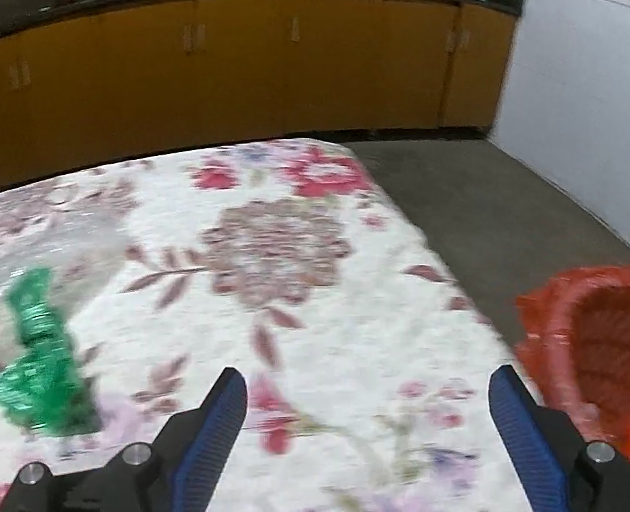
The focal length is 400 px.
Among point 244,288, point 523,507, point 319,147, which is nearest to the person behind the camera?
point 523,507

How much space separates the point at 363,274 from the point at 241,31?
1.46m

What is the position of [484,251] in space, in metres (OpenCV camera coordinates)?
(0.546, -0.017, 1.208)

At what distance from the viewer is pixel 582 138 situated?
1418mm

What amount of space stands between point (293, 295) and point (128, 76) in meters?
1.50

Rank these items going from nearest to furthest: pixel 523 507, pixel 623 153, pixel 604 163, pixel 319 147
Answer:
pixel 523 507, pixel 319 147, pixel 623 153, pixel 604 163

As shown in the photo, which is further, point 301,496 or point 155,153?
point 155,153

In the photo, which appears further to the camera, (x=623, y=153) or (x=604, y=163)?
(x=604, y=163)

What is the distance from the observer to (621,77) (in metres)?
1.14

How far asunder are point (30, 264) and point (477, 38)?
6.575 ft

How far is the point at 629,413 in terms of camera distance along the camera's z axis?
1.127 feet

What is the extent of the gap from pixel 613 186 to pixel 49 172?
241.6cm

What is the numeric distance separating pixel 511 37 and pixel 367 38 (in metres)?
0.81

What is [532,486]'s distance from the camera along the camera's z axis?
0.228 feet

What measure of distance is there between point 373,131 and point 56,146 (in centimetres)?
149.9

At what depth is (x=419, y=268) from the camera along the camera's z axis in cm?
31.2

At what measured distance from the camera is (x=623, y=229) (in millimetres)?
1284

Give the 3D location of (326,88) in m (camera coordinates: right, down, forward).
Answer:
(0.034, -0.735, 1.642)

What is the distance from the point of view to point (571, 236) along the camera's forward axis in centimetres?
130.7

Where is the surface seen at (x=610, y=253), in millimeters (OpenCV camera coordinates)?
(1120, -23, 1223)

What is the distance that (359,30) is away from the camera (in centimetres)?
151.2

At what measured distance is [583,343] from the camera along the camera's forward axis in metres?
0.34

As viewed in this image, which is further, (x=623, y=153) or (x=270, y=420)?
(x=623, y=153)
